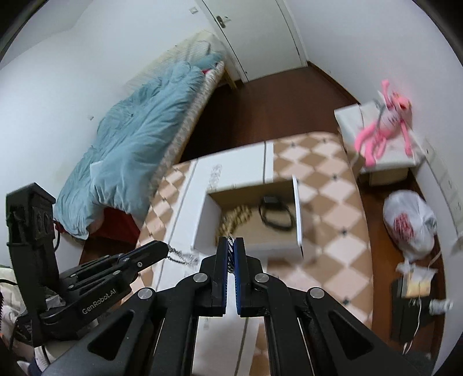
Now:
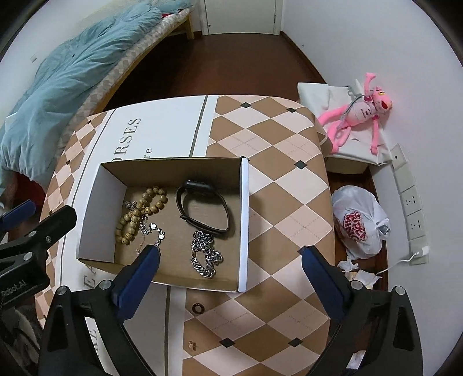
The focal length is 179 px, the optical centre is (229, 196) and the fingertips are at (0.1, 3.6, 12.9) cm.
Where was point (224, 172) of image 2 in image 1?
[285, 190]
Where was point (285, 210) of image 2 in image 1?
[328, 209]
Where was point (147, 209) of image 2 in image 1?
[238, 220]
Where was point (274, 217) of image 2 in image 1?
[321, 215]
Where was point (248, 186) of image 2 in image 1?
[297, 191]
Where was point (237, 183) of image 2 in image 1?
[293, 194]
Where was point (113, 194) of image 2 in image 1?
[215, 213]
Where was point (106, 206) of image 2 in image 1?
[210, 221]
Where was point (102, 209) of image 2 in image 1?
[208, 223]
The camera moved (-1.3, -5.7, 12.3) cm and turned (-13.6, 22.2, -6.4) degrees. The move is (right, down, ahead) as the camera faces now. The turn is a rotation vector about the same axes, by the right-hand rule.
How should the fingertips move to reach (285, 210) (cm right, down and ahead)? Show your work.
Match in image 1: (328, 209)
Lens distortion: too large to triangulate
Depth by eye ≈ 21.5 cm
Right of the camera ≈ 6.9 cm
Down from the camera ≈ 1.7 cm
From the fingertips = (right, down, depth) − fingertips = (6.9, 1.7, 21.5) − (0.1, 3.6, 12.9) = (6.8, -1.9, 8.6) cm
Is that point where the fingertips would close? no
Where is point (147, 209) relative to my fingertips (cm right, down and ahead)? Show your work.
Match in image 1: (238, 220)
Lens distortion: small
Corrected for the turn = (238, 220) rotated by (13.6, -22.2, 6.4) degrees = (166, 174)
Parallax in y = 174 − 209 = -35 px
Pixels from centre = 174 − 196 = -22 px
Depth = (focal length × move down − pixels from centre × move ahead) / parallax = (179 × (-5.7) − (-22) × 12.3) / (-35) = (-1020.3 − (-270.6)) / (-35) = -749.7 / (-35) = 21.4 cm
Right of the camera ≈ -10.7 cm
Down from the camera ≈ 1.7 cm
From the fingertips = (right, down, depth) − fingertips = (-10.7, 1.7, 21.4) − (0.1, 3.6, 12.9) = (-10.8, -1.9, 8.5) cm
Is that point where the fingertips would close? no
